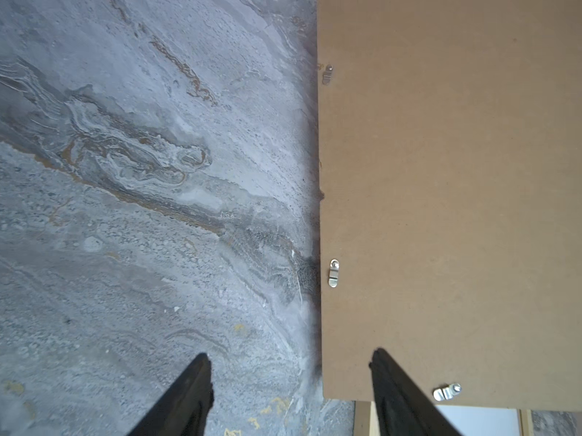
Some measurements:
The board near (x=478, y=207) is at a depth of 0.220 m.
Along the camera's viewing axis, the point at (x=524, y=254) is 0.213 m out.
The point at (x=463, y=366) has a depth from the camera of 0.203 m.
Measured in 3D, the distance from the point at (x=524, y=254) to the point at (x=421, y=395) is 0.221 m.
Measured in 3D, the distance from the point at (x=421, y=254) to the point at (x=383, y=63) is 0.177 m.
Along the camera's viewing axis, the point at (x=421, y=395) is 0.069 m out.
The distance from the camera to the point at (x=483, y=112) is 0.231 m.
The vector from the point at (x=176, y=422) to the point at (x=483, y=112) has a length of 0.305 m.
